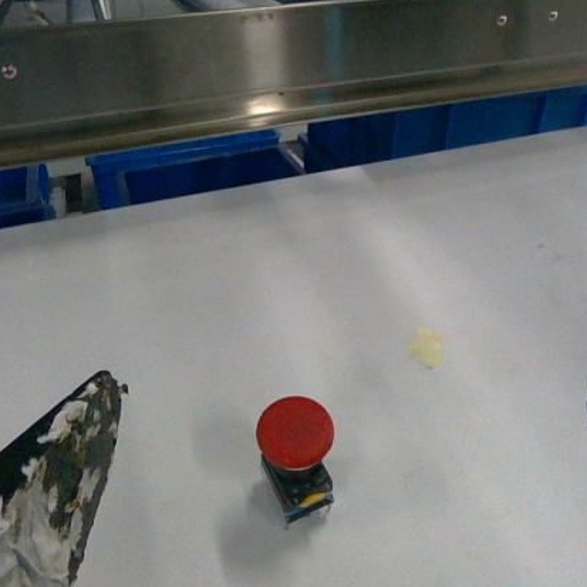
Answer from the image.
Operator: How much jaw opening does the red button require? Answer in m. Leave out the unit.
Robot: 0.037
Operator: Distance of the red button from the lens? Answer in m. Leave out the unit.
Robot: 0.277
